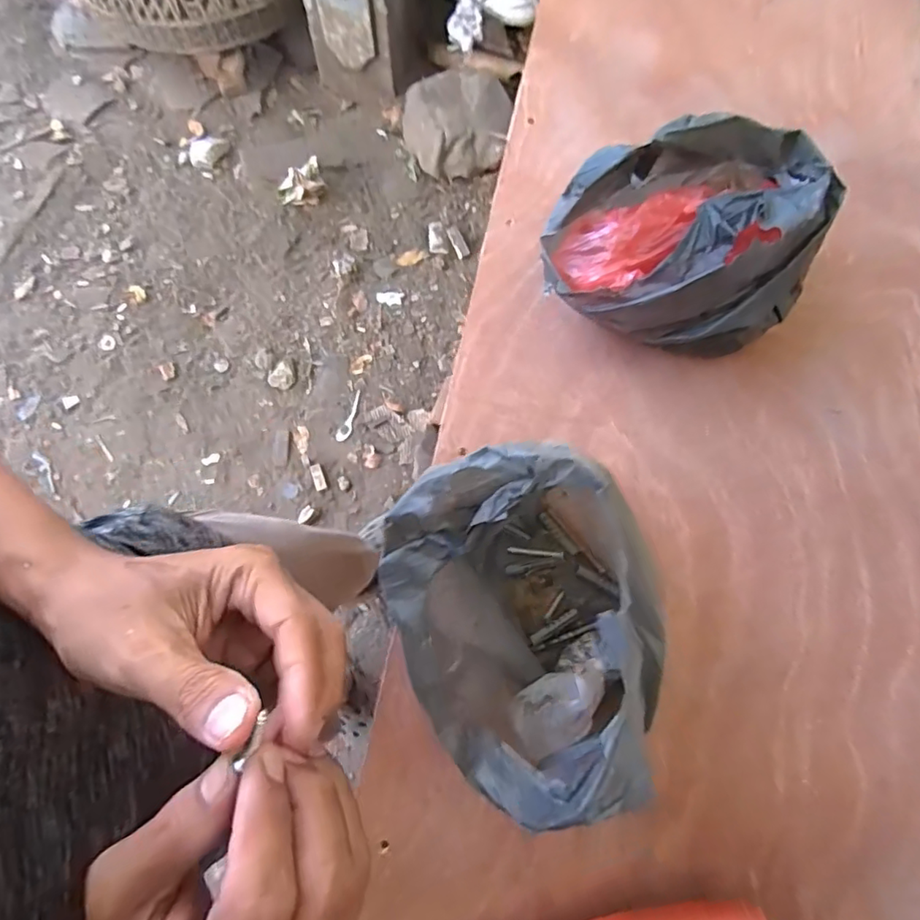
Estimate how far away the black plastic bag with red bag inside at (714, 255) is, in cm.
41.1
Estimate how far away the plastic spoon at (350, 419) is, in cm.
156.6
